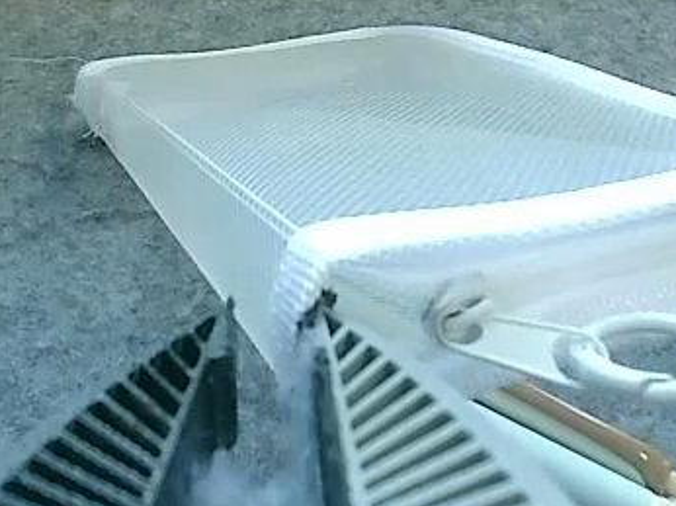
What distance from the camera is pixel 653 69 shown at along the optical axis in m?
0.36

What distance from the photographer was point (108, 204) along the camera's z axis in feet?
0.94

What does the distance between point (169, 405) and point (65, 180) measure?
0.633 ft

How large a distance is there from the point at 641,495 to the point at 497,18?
0.21m

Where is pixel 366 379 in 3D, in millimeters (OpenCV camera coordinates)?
(4, 16, 114)

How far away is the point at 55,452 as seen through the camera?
0.330 feet

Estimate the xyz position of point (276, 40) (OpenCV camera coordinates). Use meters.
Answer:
(-0.025, -0.086, 0.351)

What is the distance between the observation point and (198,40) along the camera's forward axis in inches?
13.62

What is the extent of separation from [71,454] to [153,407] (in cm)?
1.5

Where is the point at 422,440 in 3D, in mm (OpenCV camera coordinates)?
(10, 22, 105)

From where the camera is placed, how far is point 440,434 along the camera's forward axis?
0.350 ft

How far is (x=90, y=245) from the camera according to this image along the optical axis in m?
0.27

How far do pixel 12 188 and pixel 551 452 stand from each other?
0.18 metres

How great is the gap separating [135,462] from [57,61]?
26.1 cm

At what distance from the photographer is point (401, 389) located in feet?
0.37

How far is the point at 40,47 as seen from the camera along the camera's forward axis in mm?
335

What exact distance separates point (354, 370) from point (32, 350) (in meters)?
0.16

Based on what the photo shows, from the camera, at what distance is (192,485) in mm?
115
